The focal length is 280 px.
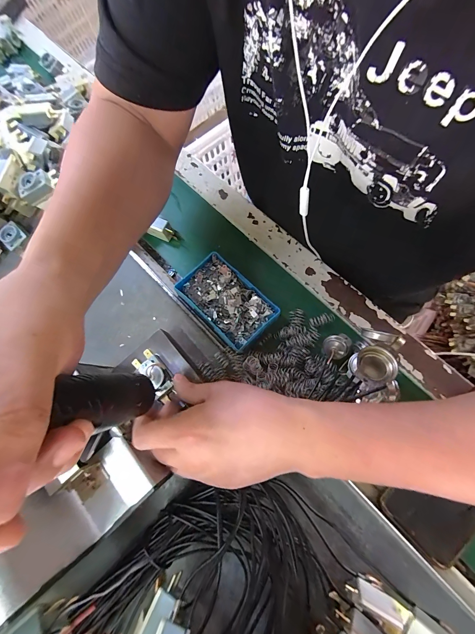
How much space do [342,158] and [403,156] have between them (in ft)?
0.204

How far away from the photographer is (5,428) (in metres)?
0.089

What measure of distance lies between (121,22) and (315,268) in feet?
0.935

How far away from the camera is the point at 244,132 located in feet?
0.990

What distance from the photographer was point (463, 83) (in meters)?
0.155

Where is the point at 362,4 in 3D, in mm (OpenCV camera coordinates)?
(71, -178, 161)

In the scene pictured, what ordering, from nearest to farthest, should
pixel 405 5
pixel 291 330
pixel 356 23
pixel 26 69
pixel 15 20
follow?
pixel 405 5, pixel 356 23, pixel 291 330, pixel 26 69, pixel 15 20

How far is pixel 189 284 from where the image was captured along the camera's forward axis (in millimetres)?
349

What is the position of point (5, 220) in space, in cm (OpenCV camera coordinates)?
(-31.3, -13.0, 37.9)

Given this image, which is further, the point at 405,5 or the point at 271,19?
the point at 271,19

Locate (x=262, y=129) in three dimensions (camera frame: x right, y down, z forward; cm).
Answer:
(2.6, -19.0, 28.5)

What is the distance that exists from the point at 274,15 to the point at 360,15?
54mm

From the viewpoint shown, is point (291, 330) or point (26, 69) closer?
point (291, 330)

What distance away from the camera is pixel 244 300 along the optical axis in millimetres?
342

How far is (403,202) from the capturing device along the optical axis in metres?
0.230

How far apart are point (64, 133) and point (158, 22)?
11.27 inches

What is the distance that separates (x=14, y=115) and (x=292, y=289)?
473 millimetres

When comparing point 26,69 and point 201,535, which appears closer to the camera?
point 201,535

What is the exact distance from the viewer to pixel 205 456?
0.204m

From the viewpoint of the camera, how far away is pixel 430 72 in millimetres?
161

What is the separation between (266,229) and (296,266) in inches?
2.65

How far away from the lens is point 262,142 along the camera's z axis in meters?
0.296

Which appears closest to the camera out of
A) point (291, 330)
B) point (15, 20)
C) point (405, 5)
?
point (405, 5)
